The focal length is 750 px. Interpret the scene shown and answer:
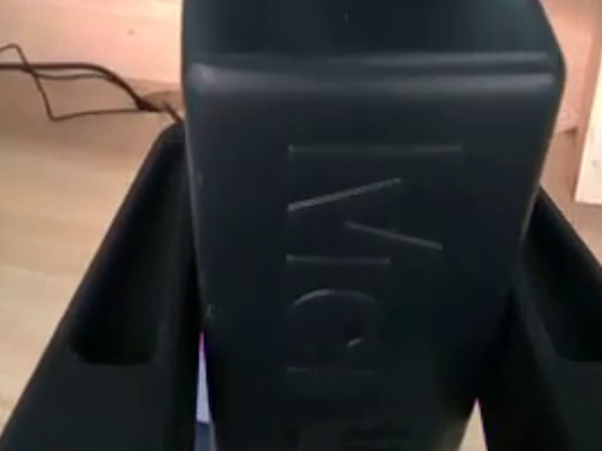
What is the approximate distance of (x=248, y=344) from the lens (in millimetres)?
84

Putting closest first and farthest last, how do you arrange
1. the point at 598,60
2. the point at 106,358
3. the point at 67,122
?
the point at 106,358 < the point at 598,60 < the point at 67,122

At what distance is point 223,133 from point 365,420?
0.045 m

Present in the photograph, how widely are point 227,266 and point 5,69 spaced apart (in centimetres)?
66.9

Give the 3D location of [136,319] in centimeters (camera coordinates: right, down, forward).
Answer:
(-1.9, 1.1, 8.8)

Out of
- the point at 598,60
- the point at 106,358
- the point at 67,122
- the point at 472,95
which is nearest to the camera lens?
the point at 472,95

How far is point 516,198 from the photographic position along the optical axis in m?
0.071

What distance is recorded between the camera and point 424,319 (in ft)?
0.267

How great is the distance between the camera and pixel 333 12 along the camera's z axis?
2.63 inches

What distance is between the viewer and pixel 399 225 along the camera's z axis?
7.2 centimetres

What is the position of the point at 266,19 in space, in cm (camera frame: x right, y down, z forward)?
(-0.3, -1.8, 6.6)

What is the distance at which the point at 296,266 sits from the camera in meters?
0.076

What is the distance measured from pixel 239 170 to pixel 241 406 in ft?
0.119

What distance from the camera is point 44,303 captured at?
398 millimetres

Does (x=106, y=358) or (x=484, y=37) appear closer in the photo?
(x=484, y=37)

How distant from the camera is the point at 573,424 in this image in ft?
0.238

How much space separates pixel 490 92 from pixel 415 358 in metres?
0.035

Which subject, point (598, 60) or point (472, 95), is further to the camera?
point (598, 60)

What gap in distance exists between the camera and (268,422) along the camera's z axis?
3.69 inches

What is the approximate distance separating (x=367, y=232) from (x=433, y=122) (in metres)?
0.014

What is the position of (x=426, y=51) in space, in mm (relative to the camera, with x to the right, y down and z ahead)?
(10, -15, 63)

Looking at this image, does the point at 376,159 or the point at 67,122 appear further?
the point at 67,122

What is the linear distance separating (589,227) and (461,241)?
39.2 centimetres
